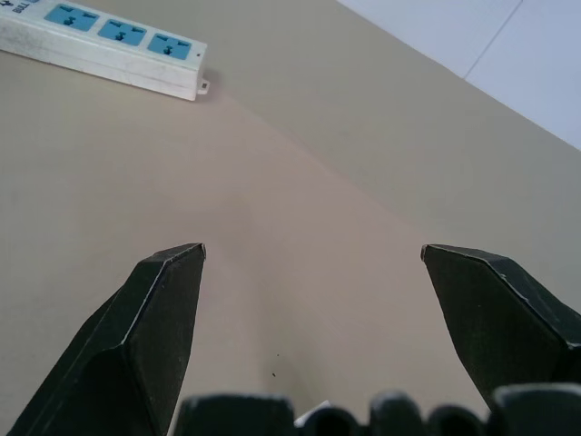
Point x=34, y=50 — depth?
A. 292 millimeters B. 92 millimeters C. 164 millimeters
A
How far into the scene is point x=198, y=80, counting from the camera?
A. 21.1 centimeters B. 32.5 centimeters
B
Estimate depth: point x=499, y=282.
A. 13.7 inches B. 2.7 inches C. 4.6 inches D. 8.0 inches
B
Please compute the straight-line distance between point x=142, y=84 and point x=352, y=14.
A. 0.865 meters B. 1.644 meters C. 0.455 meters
C
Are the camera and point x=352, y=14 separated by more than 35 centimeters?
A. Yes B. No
A
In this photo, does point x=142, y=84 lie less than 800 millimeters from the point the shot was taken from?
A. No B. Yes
B
